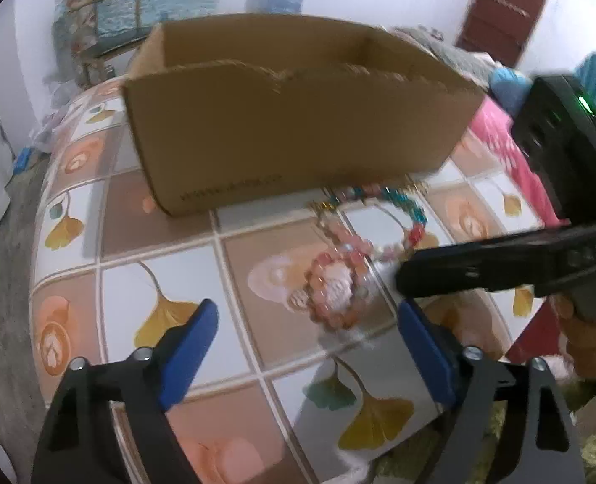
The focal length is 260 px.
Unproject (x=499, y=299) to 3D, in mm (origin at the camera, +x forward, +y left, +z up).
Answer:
(184, -189, -56)

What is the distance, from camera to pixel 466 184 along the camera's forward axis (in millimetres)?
267

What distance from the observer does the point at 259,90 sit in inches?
4.75

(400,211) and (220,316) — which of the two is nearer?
(220,316)

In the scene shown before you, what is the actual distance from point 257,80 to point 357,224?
137 millimetres

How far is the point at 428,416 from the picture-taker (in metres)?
0.128

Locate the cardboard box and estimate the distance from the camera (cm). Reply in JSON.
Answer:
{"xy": [290, 106], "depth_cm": 13.7}

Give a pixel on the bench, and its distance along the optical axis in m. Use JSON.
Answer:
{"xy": [172, 261], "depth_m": 0.167}

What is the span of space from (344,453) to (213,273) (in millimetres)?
144

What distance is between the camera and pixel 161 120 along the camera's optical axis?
114 mm

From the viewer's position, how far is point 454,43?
182.3 centimetres

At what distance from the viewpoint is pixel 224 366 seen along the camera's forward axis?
0.135m

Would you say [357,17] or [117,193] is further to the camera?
[357,17]

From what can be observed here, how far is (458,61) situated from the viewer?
1.680ft

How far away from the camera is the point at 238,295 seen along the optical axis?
162mm

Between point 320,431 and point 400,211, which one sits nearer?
point 320,431

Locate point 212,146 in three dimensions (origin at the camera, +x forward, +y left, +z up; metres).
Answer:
(0.144, 0.053, 0.057)

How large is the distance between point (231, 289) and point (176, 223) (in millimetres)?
70

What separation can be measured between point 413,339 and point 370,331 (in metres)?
0.068
